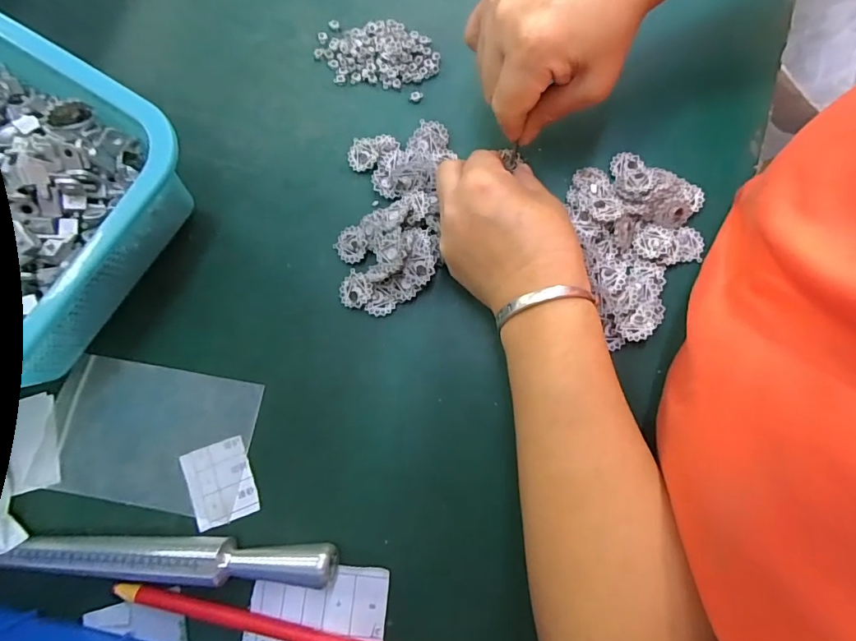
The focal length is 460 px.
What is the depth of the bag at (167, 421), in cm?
27.7
